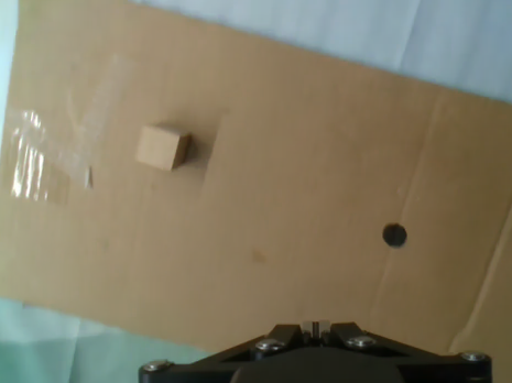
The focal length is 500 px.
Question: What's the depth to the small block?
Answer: About 392mm.

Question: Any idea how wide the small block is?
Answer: Probably around 36mm.

